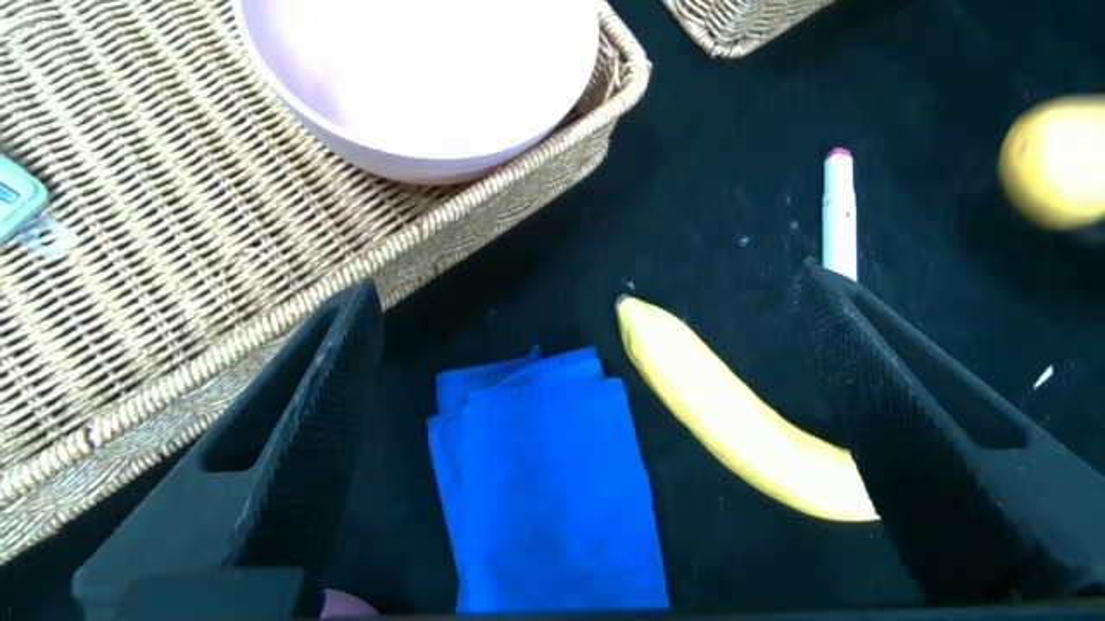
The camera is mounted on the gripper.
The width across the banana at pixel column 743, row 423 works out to 36 mm.
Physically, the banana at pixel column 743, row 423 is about 151 mm in length.
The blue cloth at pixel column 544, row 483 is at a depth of 233 mm.
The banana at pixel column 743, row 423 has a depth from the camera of 266 mm.
